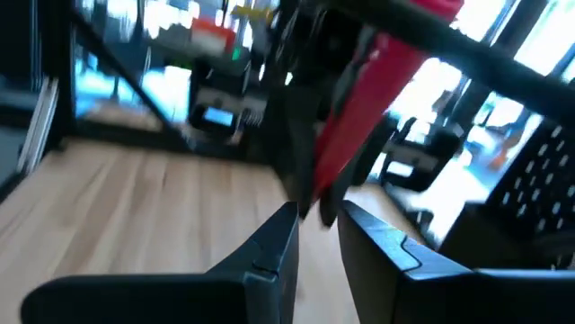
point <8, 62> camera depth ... 465 mm
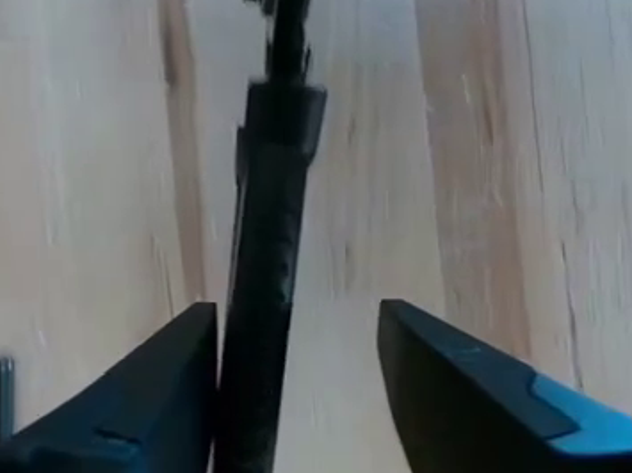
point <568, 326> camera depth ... 212 mm
